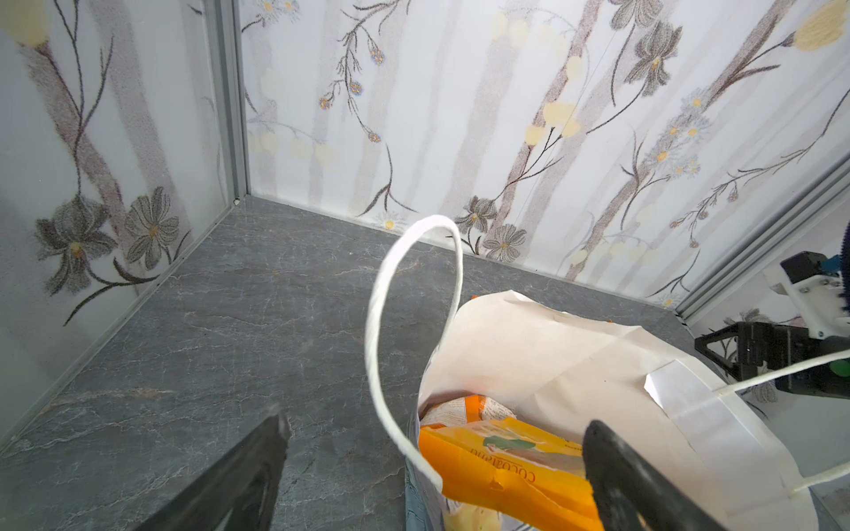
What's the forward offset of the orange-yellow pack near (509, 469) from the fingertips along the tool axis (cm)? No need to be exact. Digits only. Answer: 4
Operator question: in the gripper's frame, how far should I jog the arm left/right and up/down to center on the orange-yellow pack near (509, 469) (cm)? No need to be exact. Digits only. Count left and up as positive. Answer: (-4, -9)
